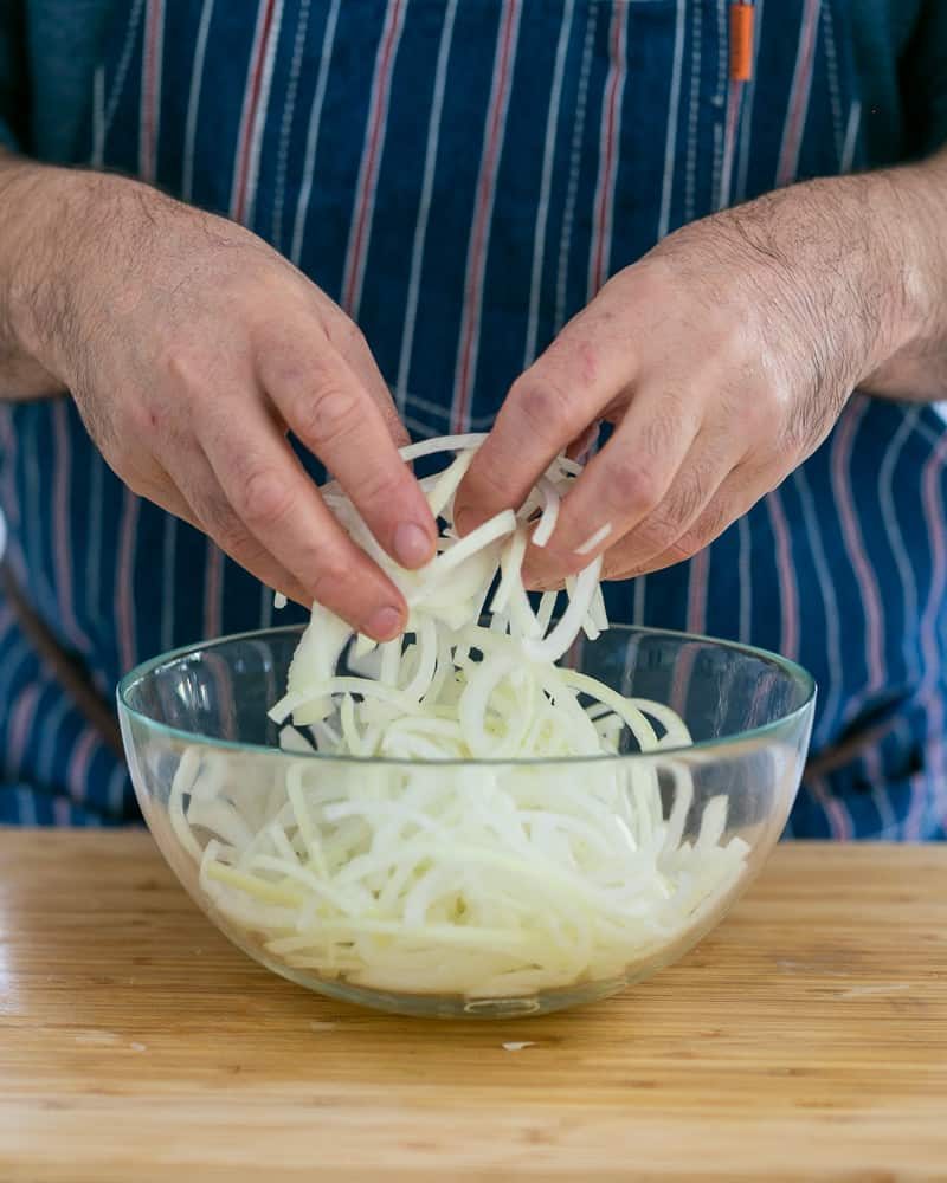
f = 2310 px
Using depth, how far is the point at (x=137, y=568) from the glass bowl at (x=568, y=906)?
~41.3 cm.
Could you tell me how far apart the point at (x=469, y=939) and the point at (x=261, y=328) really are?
~21.4 cm.
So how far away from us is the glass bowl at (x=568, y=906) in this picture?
~74.4 cm.
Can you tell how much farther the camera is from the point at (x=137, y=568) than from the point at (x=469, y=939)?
~35.6 cm.
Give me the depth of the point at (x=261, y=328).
~77.3 cm.
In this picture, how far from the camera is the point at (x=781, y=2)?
~103.0 cm.
